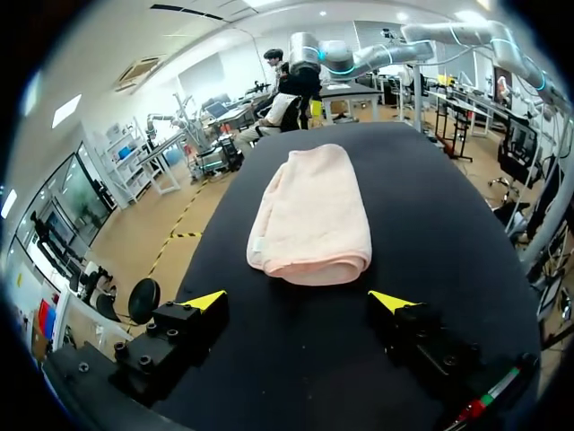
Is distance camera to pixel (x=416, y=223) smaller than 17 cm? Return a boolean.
false
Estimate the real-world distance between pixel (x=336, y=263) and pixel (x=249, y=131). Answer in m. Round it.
1.87 m
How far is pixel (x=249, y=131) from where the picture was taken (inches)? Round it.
69 in
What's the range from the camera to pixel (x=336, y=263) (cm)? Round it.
24 cm
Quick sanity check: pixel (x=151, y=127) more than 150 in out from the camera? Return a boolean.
false
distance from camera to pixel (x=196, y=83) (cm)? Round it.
310 cm
